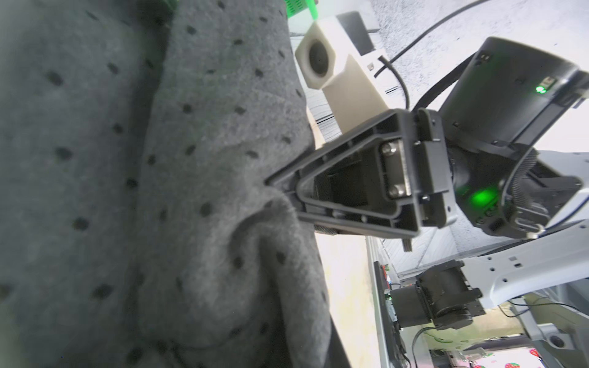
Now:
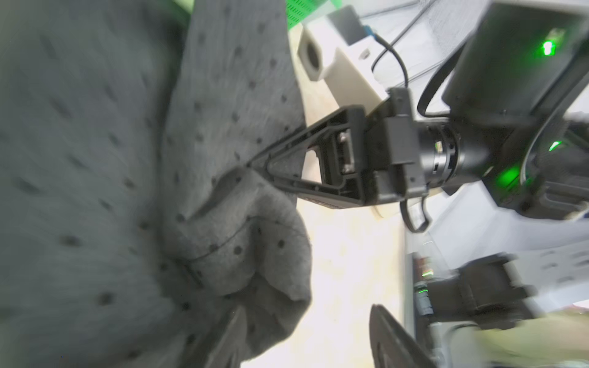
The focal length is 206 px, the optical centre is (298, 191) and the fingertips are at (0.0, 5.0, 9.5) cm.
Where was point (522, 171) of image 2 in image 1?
[502, 197]
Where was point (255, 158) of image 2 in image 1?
[274, 178]
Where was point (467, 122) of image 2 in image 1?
[456, 147]
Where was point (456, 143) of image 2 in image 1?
[452, 167]
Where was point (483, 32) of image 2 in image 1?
[481, 64]
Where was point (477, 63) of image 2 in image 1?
[475, 93]
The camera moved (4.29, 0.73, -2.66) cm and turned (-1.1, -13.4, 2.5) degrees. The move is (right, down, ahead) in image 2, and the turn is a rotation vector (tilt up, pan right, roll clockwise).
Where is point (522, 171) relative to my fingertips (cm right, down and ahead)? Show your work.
In image 1: (502, 197)
Lens distortion: small
With the camera's turn undone = (502, 197) rotated by (1.1, 13.4, -2.5) degrees = (629, 181)
Shift in x = 629 − 522 = 107 px
Pixels from centre = 629 − 298 = 331 px
Depth = (focal length × move right − pixels from centre × move ahead) / shift = (206 × 4.29 − 331 × (-2.66)) / 107 = (883.74 − (-880.46)) / 107 = 1764.2 / 107 = 16.5 cm
Right of the camera = (x − centre x) × depth / focal length = (522 − 298) × 16.5 / 206 = 17.9 cm
Down from the camera = (y − centre y) × depth / focal length = (171 − 191) × 16.5 / 206 = -1.6 cm
Offset = (right, down, depth) − fingertips = (17.9, -1.6, 16.5) − (0.0, 5.0, 9.5) = (17.9, -6.6, 7.0) cm
Between the fingers? no
